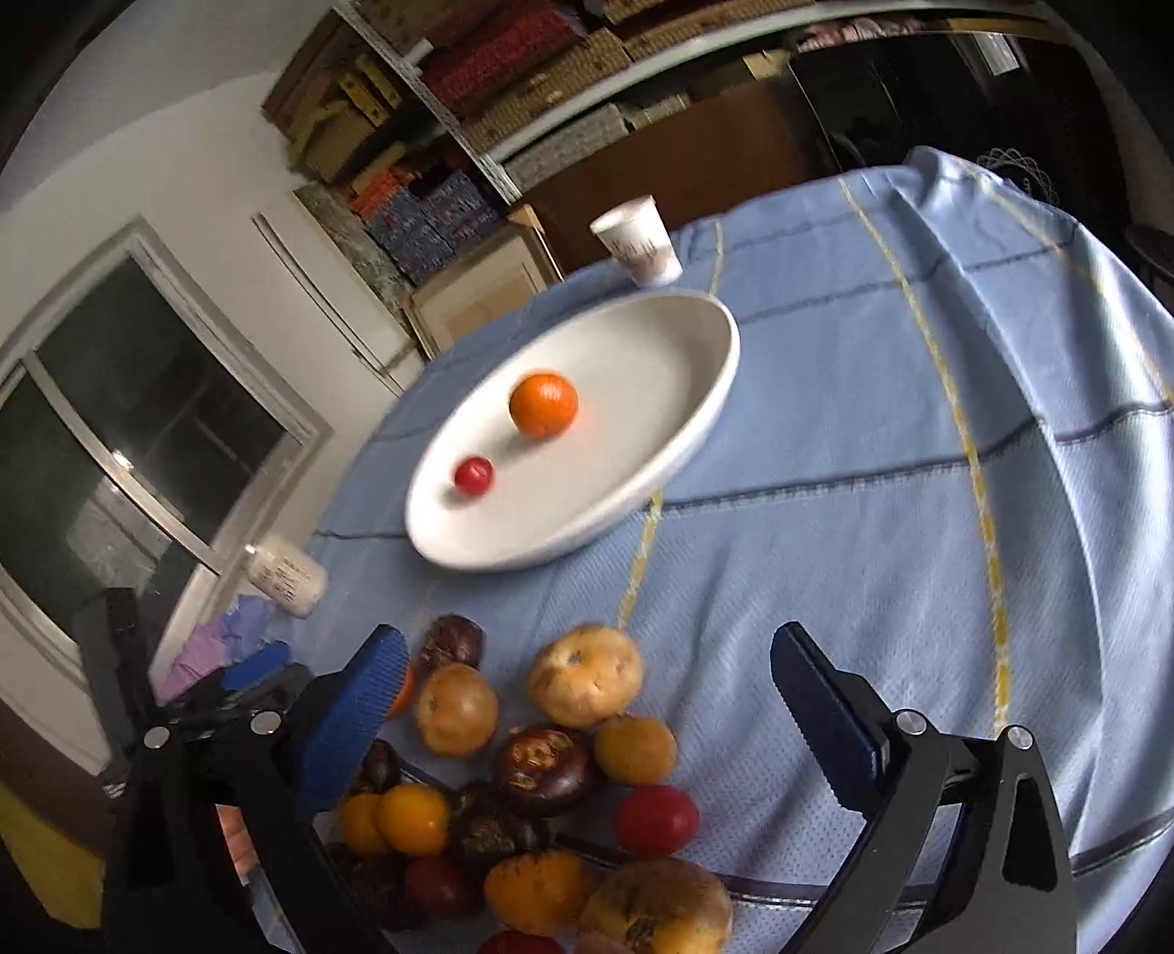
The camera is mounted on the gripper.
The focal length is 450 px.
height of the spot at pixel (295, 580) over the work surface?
Its height is 0.034 metres.
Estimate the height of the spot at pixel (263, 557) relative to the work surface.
It's 0.076 metres up.
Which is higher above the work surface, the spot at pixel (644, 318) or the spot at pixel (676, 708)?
The spot at pixel (644, 318) is higher.
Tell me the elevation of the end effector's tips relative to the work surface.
The tips are 0.058 metres up.
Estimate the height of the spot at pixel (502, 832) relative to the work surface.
Its height is 0.020 metres.
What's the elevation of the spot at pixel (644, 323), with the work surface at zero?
It's 0.018 metres up.
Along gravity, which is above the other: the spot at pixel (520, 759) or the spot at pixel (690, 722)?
It's the spot at pixel (520, 759).
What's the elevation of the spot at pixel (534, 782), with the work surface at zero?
It's 0.027 metres up.
